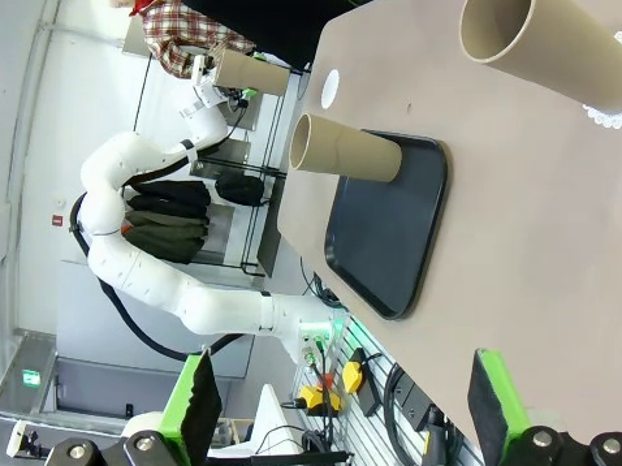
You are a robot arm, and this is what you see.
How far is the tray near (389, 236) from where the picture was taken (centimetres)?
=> It's about 71.6 centimetres away.
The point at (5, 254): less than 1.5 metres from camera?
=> nope
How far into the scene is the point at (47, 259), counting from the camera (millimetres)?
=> Looks like 4213 millimetres.
